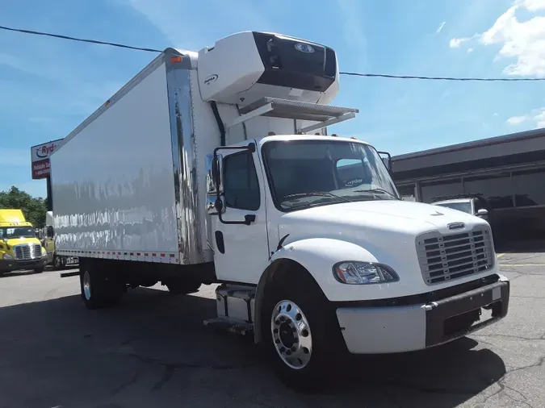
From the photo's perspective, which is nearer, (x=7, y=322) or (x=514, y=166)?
(x=7, y=322)

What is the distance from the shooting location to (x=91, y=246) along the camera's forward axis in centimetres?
866

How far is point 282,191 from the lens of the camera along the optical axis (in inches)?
186

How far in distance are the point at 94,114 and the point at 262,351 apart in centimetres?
541

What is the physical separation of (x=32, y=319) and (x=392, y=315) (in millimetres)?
7479

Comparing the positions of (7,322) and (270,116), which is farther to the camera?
(7,322)

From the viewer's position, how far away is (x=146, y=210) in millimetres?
6559

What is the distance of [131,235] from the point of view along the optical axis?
23.3ft

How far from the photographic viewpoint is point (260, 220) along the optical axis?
4789 mm

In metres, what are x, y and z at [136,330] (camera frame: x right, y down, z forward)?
(-2.09, 1.95, 7.14)

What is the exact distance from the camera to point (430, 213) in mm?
4254

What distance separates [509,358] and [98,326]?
239 inches

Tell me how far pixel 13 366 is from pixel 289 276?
3779 millimetres

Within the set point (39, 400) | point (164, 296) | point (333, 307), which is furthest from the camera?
point (164, 296)

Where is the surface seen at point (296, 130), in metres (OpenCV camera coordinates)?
(0.33, -1.01, 6.35)

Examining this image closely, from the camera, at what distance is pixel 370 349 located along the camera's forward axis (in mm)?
3635

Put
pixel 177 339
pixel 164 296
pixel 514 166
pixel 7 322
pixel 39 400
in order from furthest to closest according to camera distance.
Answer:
pixel 514 166, pixel 164 296, pixel 7 322, pixel 177 339, pixel 39 400

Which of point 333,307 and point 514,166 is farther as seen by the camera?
point 514,166

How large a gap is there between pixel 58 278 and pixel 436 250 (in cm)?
1668

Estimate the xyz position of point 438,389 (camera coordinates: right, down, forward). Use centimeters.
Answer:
(139, 157, 393)

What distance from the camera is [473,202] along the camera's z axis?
15328mm

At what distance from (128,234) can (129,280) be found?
177cm

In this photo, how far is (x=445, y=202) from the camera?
51.0 feet
